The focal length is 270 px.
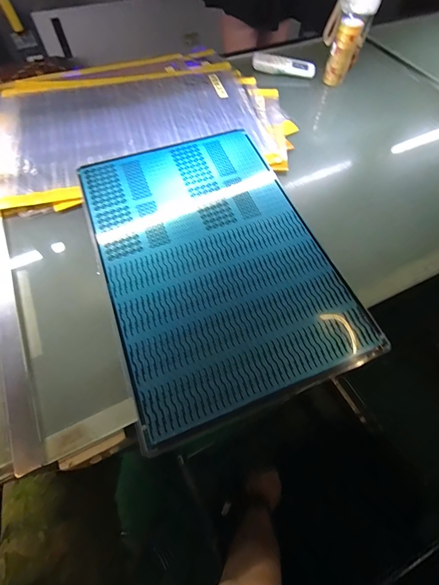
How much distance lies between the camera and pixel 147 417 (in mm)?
342

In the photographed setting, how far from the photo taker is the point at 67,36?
1206 millimetres

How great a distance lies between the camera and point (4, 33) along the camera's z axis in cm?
109.6

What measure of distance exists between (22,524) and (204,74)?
3.169 ft

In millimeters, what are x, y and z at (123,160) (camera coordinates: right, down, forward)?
(-188, -260, 538)

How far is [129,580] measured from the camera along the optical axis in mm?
776

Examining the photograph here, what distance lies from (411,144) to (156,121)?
3.057 ft

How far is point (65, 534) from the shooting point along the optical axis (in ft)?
1.258

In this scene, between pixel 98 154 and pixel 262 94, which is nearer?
pixel 98 154

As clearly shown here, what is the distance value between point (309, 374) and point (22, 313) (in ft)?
1.354

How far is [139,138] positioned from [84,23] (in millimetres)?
1138

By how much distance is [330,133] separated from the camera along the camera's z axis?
0.815 m

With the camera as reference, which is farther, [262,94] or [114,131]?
[262,94]

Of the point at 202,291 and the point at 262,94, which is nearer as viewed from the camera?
the point at 202,291

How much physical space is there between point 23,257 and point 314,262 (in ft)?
2.406

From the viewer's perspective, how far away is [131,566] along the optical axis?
2.602 ft

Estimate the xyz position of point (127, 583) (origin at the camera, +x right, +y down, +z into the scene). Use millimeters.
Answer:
(-258, 818, 772)

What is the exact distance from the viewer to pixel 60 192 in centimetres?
50.2

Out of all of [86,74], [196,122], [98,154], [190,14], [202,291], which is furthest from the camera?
[190,14]

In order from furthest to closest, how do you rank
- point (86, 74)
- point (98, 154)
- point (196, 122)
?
1. point (86, 74)
2. point (196, 122)
3. point (98, 154)

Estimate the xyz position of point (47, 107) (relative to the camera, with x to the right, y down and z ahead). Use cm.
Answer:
(-38.5, -41.3, 61.4)

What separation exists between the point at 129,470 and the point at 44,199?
87.5 centimetres

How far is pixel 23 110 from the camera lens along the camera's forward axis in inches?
23.86
